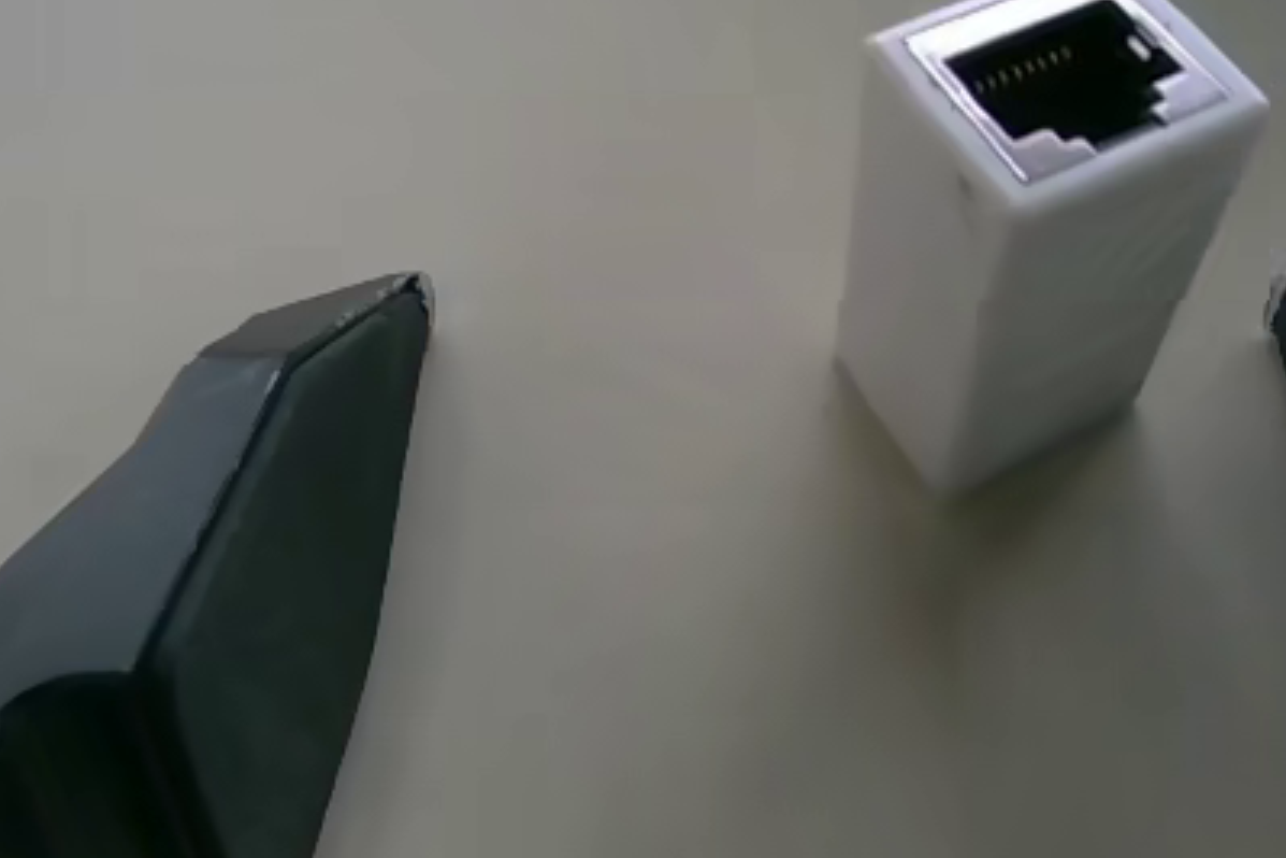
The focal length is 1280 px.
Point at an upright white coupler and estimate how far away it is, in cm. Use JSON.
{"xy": [1045, 220], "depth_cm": 7.6}
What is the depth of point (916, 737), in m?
0.09
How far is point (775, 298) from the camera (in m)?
0.11
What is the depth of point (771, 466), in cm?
10.0
